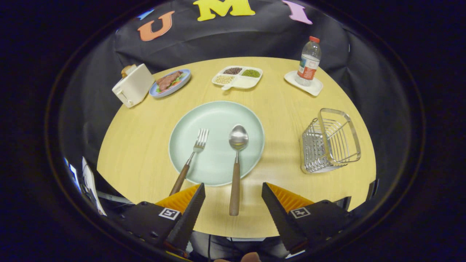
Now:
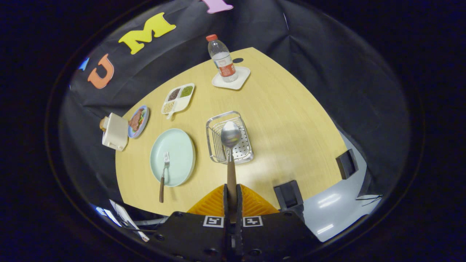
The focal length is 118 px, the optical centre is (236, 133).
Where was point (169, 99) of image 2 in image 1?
[224, 72]
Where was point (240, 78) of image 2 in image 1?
[313, 87]
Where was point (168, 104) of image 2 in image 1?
[223, 76]
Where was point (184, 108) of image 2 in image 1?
[248, 88]
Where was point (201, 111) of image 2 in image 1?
[271, 99]
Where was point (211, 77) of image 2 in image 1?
[283, 73]
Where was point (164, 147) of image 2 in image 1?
[202, 122]
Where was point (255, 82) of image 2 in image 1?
[326, 96]
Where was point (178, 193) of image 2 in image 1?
hidden
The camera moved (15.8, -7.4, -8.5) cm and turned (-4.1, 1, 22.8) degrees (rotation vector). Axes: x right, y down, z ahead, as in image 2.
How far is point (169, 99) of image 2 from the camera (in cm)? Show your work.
Match in image 1: (224, 72)
Lens distortion: too large to triangulate
Depth by eye ≈ 45.7 cm
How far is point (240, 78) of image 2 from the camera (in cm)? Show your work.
Match in image 1: (313, 87)
Lens distortion: too large to triangulate
Depth by eye ≈ 39.8 cm
